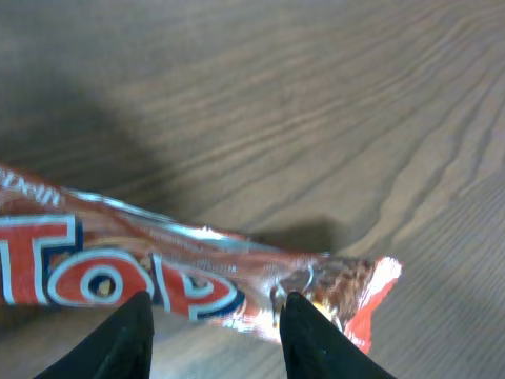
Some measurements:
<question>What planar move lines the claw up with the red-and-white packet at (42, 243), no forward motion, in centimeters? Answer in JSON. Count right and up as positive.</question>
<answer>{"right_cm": -5.2, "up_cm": 1.1}</answer>
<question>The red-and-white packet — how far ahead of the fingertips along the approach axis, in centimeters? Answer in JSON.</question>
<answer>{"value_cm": 1.6}</answer>
